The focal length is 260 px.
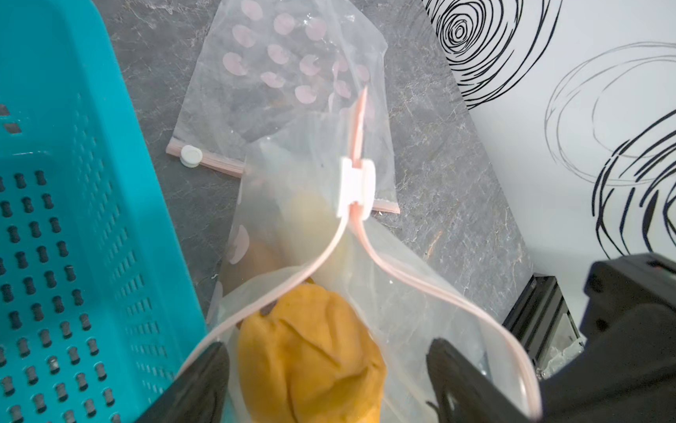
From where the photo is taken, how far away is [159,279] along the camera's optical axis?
10.3 cm

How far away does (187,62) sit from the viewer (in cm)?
23.5

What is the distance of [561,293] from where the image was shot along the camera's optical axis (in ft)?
1.842

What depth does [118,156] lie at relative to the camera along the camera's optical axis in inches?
4.12

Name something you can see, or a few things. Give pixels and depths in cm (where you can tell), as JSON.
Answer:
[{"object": "white slider", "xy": [354, 188]}, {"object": "orange potato", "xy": [310, 362], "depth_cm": 10.4}, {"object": "empty pink-dotted bag", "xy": [279, 71], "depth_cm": 29.2}]

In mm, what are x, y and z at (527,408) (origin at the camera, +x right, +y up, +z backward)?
(63, -62, -92)

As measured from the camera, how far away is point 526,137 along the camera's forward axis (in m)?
0.534

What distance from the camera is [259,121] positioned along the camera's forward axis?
264 mm

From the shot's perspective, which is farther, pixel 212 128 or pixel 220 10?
pixel 220 10

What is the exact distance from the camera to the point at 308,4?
34.3 centimetres

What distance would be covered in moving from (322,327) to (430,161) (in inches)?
14.39

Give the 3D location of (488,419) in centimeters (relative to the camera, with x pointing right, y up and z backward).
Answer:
(3.4, -4.4, -6.3)

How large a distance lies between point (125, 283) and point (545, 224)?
67.3 centimetres

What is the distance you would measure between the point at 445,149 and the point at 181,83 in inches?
15.50

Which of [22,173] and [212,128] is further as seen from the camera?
[212,128]

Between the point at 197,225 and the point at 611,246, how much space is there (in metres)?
0.662

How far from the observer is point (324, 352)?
0.105 metres

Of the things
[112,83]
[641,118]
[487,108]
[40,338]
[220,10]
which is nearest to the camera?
[112,83]
